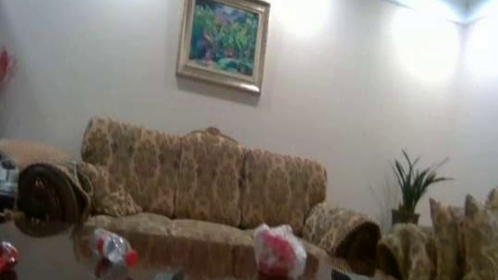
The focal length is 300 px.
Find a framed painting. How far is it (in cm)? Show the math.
Location: (223, 42)
Edges: (181, 31), (266, 41)
Apparent span = sqrt((266 - 181)^2 + (41 - 31)^2) = 86 px
True span ≈ 79.7 cm
Depth = focal length * true span / apparent span = 300 * 79.7 / 86 = 278.0 cm
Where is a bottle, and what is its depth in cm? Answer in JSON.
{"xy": [112, 246], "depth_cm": 95.0}
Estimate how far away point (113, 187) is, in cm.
203.3
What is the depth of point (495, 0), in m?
3.023
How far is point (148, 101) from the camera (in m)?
2.698
